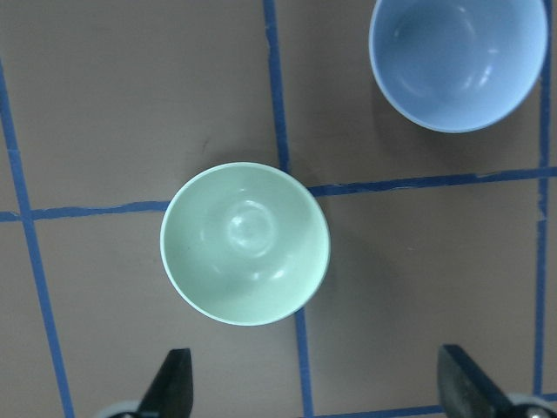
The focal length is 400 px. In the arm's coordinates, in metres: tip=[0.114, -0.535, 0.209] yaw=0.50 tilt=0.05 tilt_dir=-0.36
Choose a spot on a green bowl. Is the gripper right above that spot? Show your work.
Green bowl: pixel (246, 243)
Going straight down, the gripper lands at: (288, 239)
Offset right in the image ≈ -0.039 m
Offset up in the image ≈ -0.004 m
Image right, in the arm's axes = (cos(yaw), sin(yaw)) = (cos(0.50), sin(0.50)) = (0.878, 0.479)
Image up, in the arm's axes = (-sin(yaw), cos(yaw)) = (-0.479, 0.878)
Move = offset right * image right + offset up * image up = -0.039 * (0.878, 0.479) + (-0.004) * (-0.479, 0.878) = (-0.032, -0.022) m
New position = tip + move = (0.114, -0.535) + (-0.032, -0.022) = (0.082, -0.557) m
Length of the move = sqrt((-0.032)^2 + (-0.022)^2) = 0.039 m
Lined up (within 0.02 m)? 0.039 >= 0.02, so no
